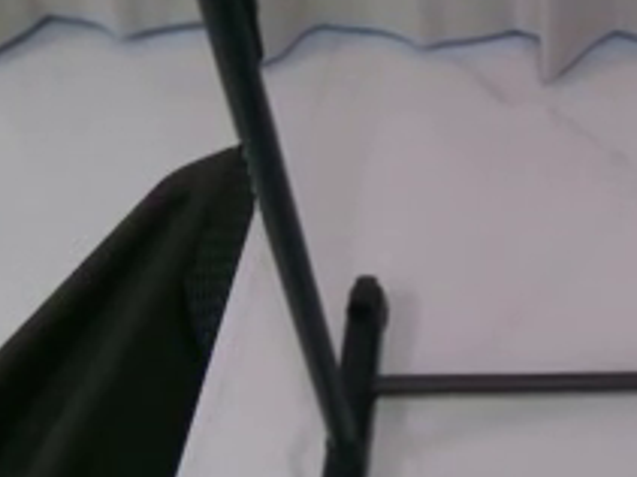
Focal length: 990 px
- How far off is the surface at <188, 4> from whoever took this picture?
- approx. 1.40 m
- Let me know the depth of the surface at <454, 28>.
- approx. 1.33 m
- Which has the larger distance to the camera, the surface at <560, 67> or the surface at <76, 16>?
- the surface at <76, 16>
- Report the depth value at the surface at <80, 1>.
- approx. 1.47 m
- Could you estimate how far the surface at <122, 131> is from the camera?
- approx. 1.34 m
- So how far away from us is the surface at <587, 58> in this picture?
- approx. 1.30 m
